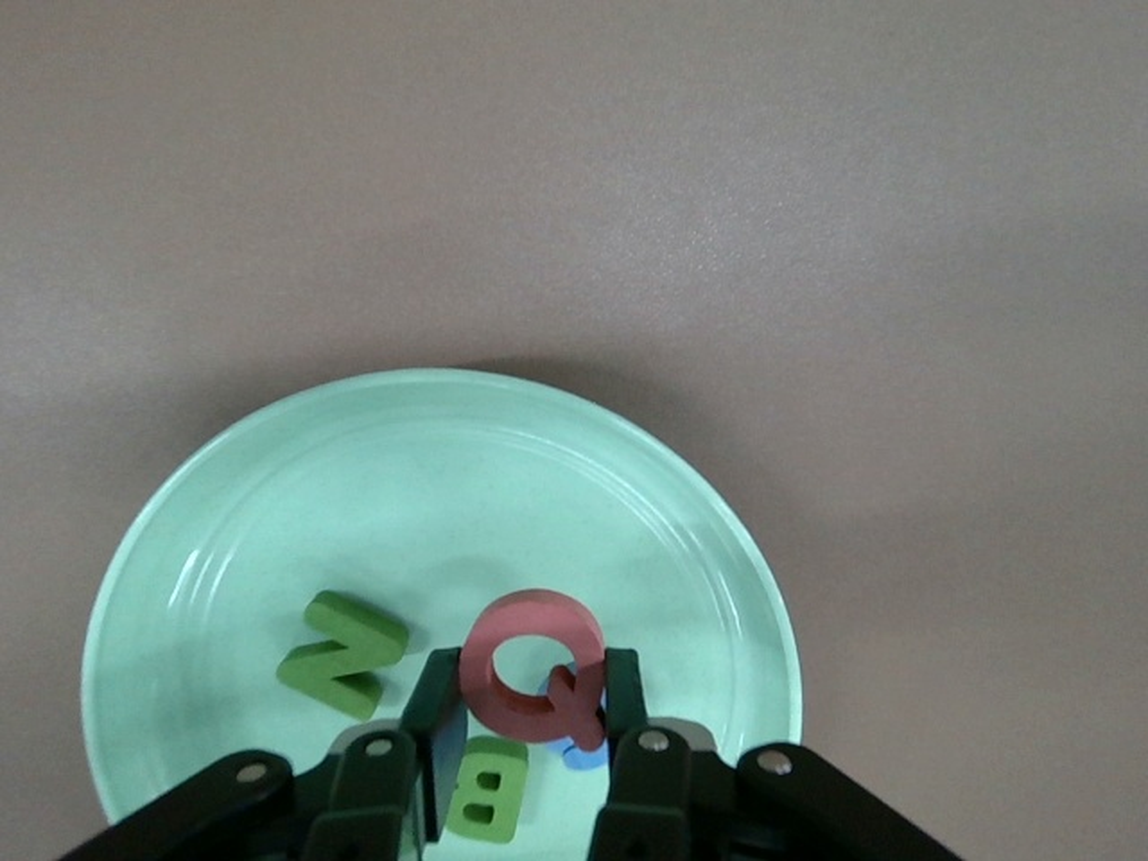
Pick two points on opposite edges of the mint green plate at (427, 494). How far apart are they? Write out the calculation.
Real span ≈ 17.7 cm
Edges: (94, 610), (755, 547)
Span in pixels = √((755 - 94)² + (610 - 547)²) = 664 px
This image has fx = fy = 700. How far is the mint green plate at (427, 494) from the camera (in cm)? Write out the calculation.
Depth = focal length × real span / span in pixels = 700 × 17.7 / 664 = 18.7 cm
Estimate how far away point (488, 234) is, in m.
0.194
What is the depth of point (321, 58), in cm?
18.6
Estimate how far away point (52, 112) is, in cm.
18.8
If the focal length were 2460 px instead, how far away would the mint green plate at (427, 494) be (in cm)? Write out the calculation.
Depth = focal length × real span / span in pixels = 2460 × 17.7 / 664 = 65.6 cm
